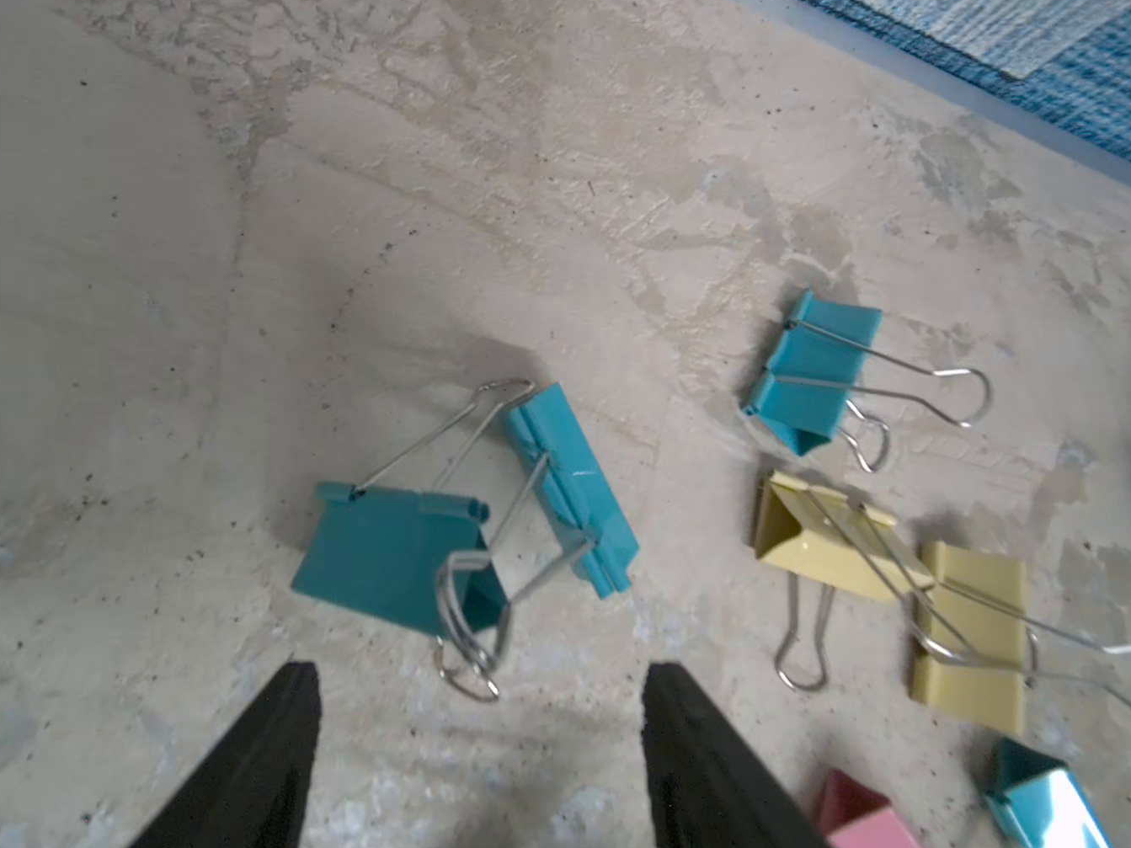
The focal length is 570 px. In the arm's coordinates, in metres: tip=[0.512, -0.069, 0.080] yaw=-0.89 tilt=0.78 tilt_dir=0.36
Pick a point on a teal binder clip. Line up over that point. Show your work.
Teal binder clip: pixel (802, 400)
Where the gripper would land: (422, 634)
Error right in the picture ≈ 0.120 m
Error up in the picture ≈ 0.062 m
Picture right, in the arm's axes = (cos(yaw), sin(yaw)) = (cos(-0.89), sin(-0.89)) = (0.629, -0.777)
Picture up, in the arm's axes = (-sin(yaw), cos(yaw)) = (0.777, 0.629)
Move = error right * picture right + error up * picture up = 0.120 * (0.629, -0.777) + 0.062 * (0.777, 0.629) = (0.124, -0.054) m
New position = tip + move = (0.512, -0.069) + (0.124, -0.054) = (0.636, -0.123) m
Length of the move = sqrt(0.124^2 + (-0.054)^2) = 0.135 m
Already lined up (within 0.02 m)? 0.135 >= 0.02, so no
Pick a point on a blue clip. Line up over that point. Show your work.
Blue clip: pixel (543, 429)
Where the gripper would land: (422, 634)
Error right in the picture ≈ 0.025 m
Error up in the picture ≈ 0.048 m
Picture right, in the arm's axes = (cos(yaw), sin(yaw)) = (cos(-0.89), sin(-0.89)) = (0.629, -0.777)
Picture up, in the arm's axes = (-sin(yaw), cos(yaw)) = (0.777, 0.629)
Move = error right * picture right + error up * picture up = 0.025 * (0.629, -0.777) + 0.048 * (0.777, 0.629) = (0.053, 0.011) m
New position = tip + move = (0.512, -0.069) + (0.053, 0.011) = (0.565, -0.058) m
Length of the move = sqrt(0.053^2 + 0.011^2) = 0.054 m
Already lined up (within 0.02 m)? 0.054 >= 0.02, so no
